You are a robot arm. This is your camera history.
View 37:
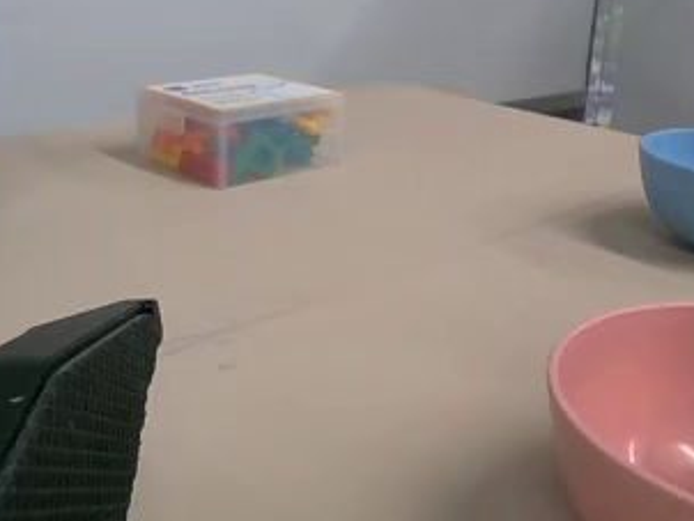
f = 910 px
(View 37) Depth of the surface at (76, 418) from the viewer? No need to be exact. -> 0.08 meters
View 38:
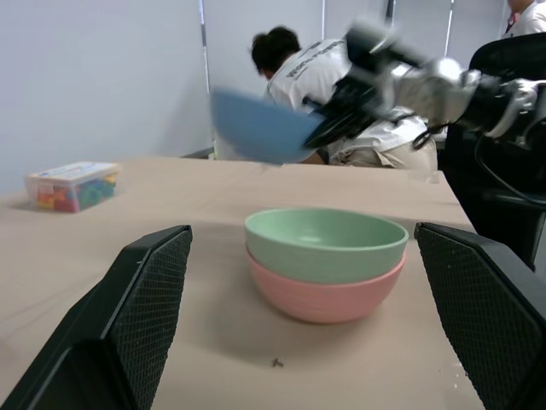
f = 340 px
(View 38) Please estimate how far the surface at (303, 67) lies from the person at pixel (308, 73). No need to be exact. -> 0.03 meters
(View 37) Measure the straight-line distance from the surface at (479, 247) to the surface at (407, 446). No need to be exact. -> 0.23 meters
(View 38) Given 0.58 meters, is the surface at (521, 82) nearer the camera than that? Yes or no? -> yes
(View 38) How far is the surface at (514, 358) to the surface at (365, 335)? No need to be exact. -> 0.21 meters
